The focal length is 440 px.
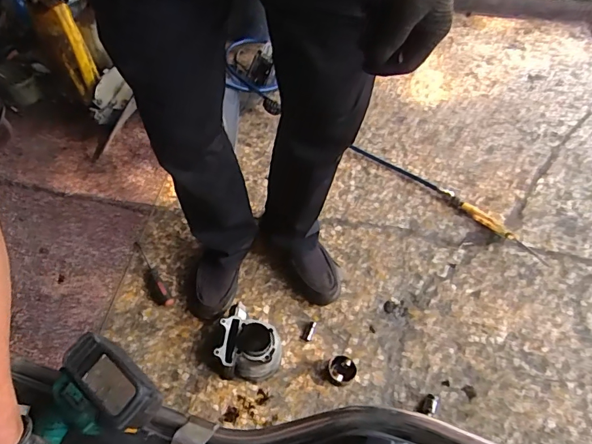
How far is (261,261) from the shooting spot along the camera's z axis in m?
1.006

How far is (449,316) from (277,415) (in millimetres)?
414

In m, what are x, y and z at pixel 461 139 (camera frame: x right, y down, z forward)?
(0.429, -0.222, 1.288)

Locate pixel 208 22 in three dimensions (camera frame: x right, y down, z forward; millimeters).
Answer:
(-113, -254, 547)

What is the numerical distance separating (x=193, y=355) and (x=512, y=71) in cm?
125.8

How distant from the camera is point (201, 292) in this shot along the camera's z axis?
2.944 feet

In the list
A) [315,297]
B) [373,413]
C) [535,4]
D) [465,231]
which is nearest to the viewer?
[373,413]

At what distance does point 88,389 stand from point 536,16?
5.887ft

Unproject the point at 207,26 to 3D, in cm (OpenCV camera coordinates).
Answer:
(-11.6, -25.1, 55.0)

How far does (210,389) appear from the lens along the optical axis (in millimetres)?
835

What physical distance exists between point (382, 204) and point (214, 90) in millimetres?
620

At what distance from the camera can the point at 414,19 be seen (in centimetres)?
42.1

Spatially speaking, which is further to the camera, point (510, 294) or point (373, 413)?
point (510, 294)

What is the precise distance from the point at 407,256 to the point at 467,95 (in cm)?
60.5

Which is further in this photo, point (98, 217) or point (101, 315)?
point (98, 217)

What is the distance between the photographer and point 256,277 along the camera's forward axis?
0.981 m

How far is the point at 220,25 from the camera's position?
567mm

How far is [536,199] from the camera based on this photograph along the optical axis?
118.9cm

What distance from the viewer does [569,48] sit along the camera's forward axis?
1.562m

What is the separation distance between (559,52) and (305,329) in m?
1.238

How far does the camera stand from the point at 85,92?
1.168 m

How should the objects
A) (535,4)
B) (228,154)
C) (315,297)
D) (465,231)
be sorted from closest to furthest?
(228,154) → (315,297) → (465,231) → (535,4)

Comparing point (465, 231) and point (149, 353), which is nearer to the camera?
point (149, 353)
